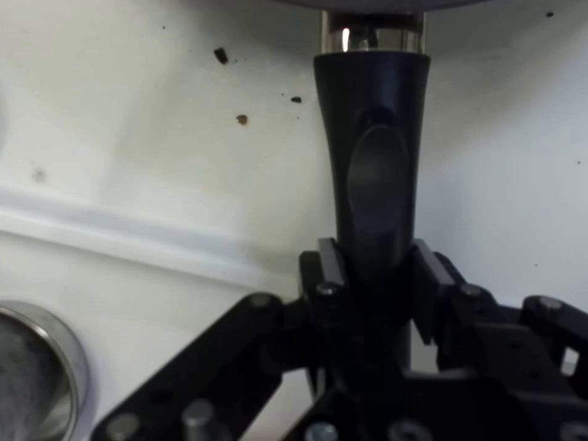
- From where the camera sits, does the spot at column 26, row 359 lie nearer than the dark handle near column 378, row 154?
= No
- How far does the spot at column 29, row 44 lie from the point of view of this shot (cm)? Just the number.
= 22.5
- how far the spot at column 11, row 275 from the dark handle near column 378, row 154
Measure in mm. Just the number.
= 213
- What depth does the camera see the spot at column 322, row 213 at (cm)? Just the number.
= 22.7
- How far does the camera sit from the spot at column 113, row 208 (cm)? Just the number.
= 23.5
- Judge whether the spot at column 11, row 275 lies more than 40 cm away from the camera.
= No
